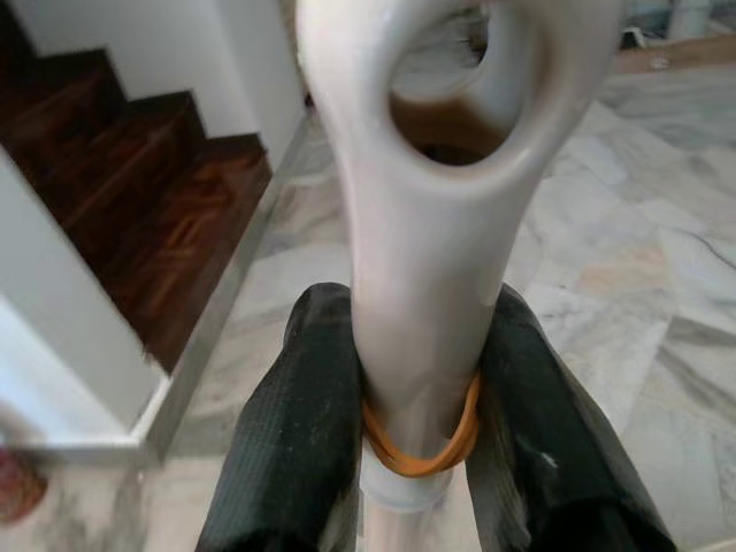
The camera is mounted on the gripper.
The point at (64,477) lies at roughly 981 mm from the camera.
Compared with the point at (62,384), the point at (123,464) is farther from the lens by 147 mm.
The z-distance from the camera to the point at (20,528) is 915 mm.
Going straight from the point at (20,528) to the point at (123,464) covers 205 mm.
